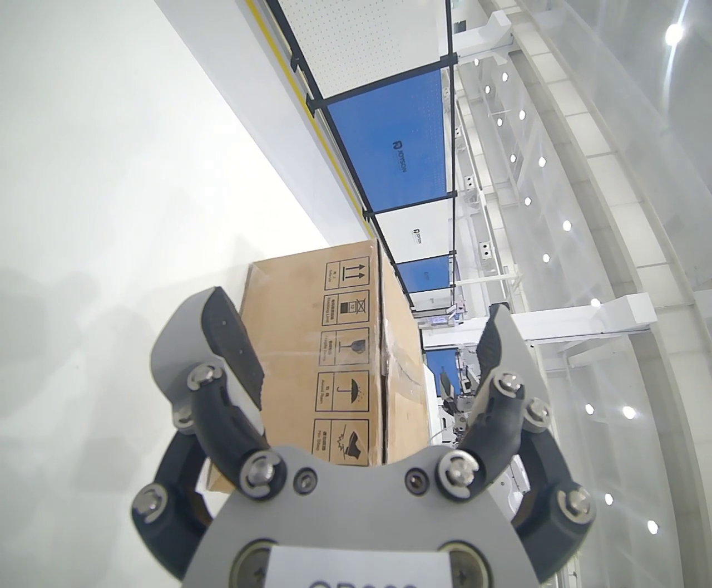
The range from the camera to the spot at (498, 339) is 0.1 meters.
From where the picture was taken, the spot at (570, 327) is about 4.9 meters away.
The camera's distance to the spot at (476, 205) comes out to 6.5 meters.
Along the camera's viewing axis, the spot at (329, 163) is 2.4 meters out.
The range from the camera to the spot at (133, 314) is 0.2 meters.
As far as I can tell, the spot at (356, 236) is 2.9 meters from the camera.
